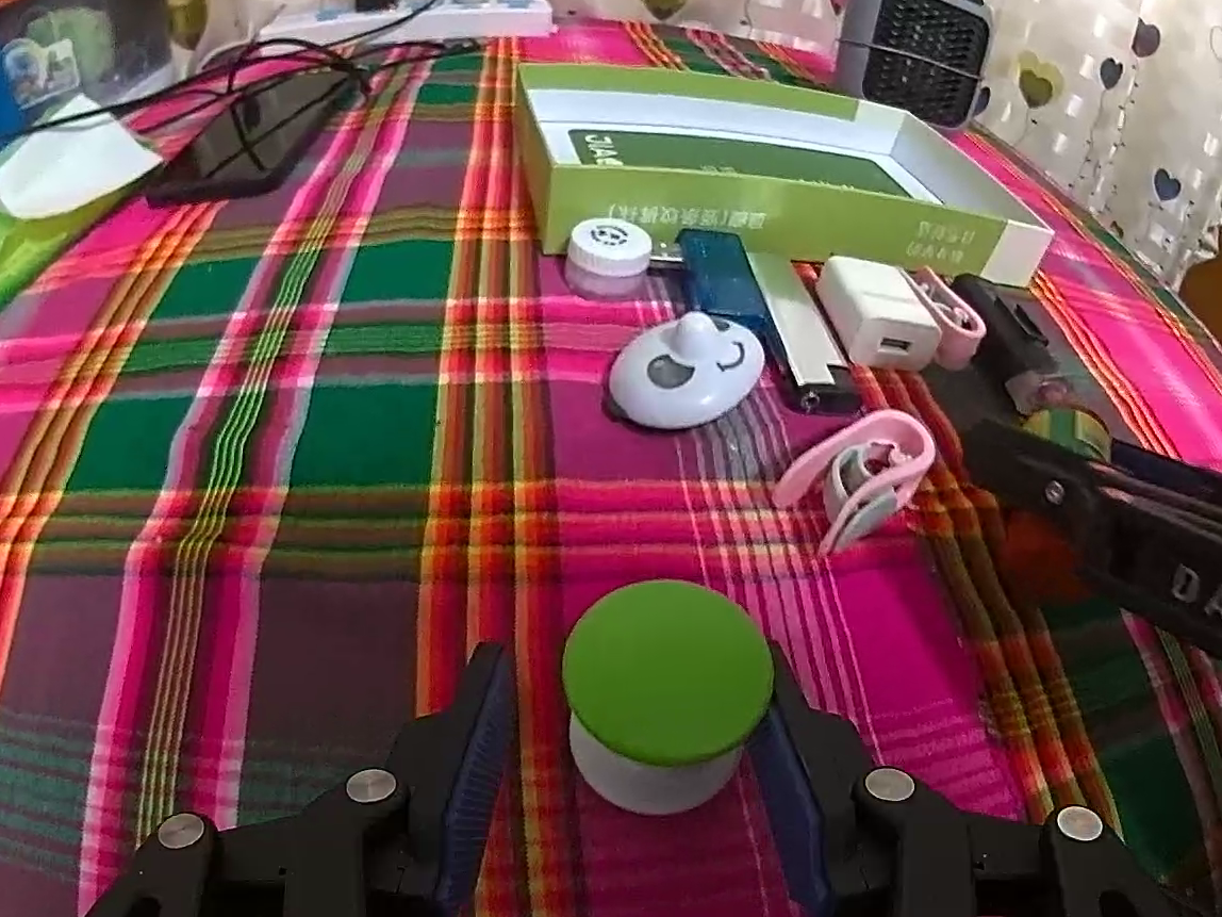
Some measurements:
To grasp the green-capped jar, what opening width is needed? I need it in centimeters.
3.1 centimetres
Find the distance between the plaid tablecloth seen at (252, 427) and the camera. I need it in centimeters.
15.7 centimetres
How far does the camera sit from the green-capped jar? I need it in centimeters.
9.4 centimetres
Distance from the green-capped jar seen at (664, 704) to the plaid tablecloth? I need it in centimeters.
13.3 centimetres
